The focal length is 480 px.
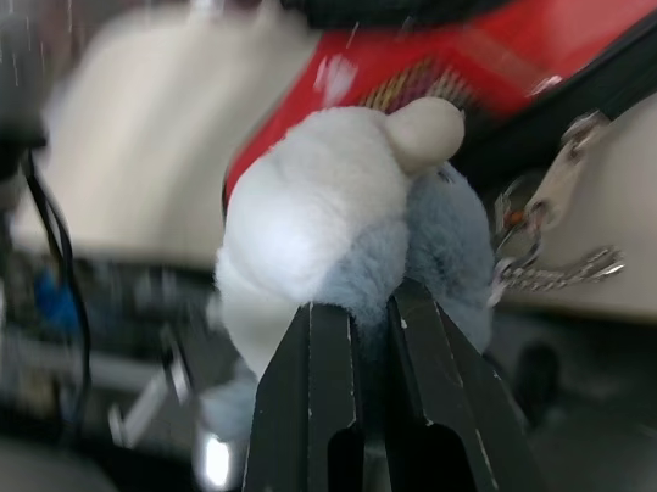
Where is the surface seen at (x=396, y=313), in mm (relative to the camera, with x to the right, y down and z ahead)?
(11, 11, 78)

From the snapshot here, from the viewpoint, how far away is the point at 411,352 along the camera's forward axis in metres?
0.07

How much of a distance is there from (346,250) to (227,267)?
32 mm

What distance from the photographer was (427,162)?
0.328 feet

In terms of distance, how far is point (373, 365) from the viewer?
3.12 inches

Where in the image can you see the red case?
(491, 43)

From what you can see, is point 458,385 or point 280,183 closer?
point 458,385

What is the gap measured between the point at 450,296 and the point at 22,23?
187mm

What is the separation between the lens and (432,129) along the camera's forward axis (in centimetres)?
9.9

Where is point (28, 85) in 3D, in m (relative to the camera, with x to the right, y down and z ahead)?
(-0.128, -0.068, 0.196)

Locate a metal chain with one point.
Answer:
[550, 275]

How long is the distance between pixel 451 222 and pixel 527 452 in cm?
5.2

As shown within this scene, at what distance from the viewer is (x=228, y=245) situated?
0.10 m

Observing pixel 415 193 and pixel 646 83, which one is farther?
pixel 646 83

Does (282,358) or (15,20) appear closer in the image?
(282,358)

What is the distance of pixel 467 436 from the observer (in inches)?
2.32

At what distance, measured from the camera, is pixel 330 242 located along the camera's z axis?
82 mm

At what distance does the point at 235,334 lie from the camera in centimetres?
10.3
